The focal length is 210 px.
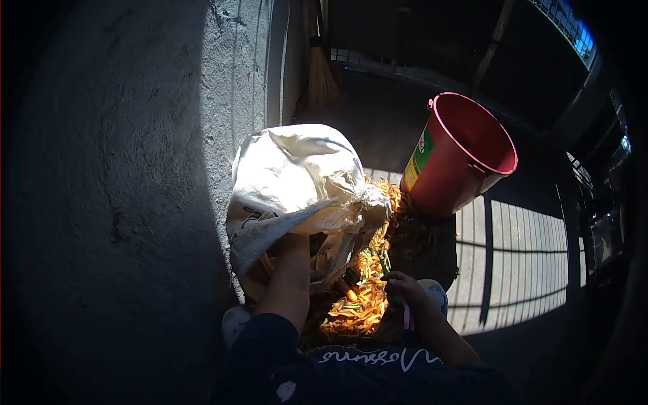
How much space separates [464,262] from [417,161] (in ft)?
2.014

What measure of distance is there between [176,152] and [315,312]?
740 millimetres

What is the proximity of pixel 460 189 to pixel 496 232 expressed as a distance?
596 mm

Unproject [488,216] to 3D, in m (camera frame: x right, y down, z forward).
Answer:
(1.073, 0.069, 1.005)

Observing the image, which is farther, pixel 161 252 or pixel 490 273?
pixel 490 273

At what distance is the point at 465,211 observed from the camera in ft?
3.339

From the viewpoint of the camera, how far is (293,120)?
4.249 feet

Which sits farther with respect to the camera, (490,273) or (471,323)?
(490,273)

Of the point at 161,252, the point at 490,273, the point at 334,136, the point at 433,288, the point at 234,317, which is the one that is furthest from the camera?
the point at 490,273

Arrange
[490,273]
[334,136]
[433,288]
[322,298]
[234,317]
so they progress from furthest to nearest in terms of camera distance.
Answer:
[490,273], [322,298], [334,136], [433,288], [234,317]

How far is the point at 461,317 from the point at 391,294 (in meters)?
0.777

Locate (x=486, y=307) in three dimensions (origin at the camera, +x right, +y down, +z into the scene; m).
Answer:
(0.927, 0.570, 0.777)

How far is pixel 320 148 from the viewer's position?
567 mm

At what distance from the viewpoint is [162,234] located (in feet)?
1.094

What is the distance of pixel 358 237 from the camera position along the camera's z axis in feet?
2.122

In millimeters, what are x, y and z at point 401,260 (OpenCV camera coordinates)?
(384, 263, 914)

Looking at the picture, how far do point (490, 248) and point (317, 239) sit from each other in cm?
108.6

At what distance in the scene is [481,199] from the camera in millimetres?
1055

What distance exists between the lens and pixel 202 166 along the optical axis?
0.456 metres

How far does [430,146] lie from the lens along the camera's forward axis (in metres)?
0.708

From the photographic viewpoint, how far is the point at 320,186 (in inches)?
22.10

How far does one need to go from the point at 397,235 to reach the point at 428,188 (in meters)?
0.270
